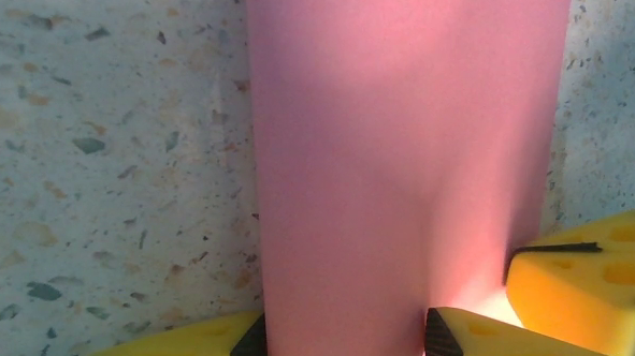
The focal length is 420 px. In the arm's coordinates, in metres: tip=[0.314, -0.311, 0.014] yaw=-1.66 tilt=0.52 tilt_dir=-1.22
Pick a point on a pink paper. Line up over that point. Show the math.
Pink paper: at (408, 33)
Spot straight below the gripper: (346, 326)
Gap right in the image ≈ 0.011 m
Gap up in the image ≈ 0.062 m
Image right, in the arm's axes = (cos(yaw), sin(yaw)) = (cos(-1.66), sin(-1.66)) = (-0.089, -0.996)
Image up, in the arm's axes = (-sin(yaw), cos(yaw)) = (0.996, -0.089)
Move = gap right * image right + gap up * image up = 0.011 * (-0.089, -0.996) + 0.062 * (0.996, -0.089) = (0.061, -0.016) m
New position = tip + move = (0.314, -0.311) + (0.061, -0.016) = (0.375, -0.327) m
Distance to move = sqrt(0.061^2 + (-0.016)^2) = 0.063 m
Already lined up (within 0.02 m)? 0.063 >= 0.02, so no
